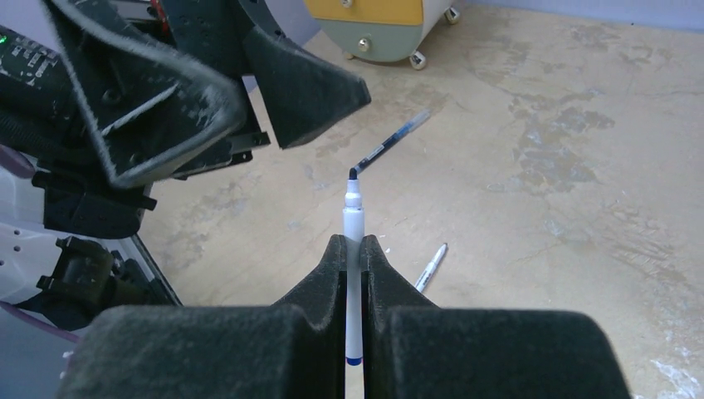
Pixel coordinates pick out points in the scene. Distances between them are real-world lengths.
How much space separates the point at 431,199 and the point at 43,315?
18.03 inches

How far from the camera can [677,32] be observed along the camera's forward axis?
0.47 meters

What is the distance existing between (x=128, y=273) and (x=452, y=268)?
472 mm

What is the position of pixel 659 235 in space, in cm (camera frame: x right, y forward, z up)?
(29.3, 34.4, -3.0)

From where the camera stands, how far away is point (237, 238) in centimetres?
52.6

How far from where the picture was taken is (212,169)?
196 millimetres

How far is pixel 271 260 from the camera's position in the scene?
18.99 inches

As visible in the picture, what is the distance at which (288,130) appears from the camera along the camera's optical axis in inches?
8.04

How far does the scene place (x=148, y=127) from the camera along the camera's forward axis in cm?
15.3

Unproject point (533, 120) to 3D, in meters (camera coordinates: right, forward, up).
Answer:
(0.229, 0.467, 0.109)

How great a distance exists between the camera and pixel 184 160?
0.468 ft

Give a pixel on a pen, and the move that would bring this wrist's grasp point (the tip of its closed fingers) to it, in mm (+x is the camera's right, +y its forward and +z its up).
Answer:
[354,220], offset (0, -15, 10)

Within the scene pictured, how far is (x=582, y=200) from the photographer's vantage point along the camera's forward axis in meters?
0.39

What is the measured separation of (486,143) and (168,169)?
414mm

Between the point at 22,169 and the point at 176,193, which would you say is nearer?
the point at 22,169

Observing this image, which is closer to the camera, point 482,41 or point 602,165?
point 602,165

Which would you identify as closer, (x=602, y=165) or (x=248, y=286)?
(x=602, y=165)

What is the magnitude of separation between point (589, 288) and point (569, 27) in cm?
41.6
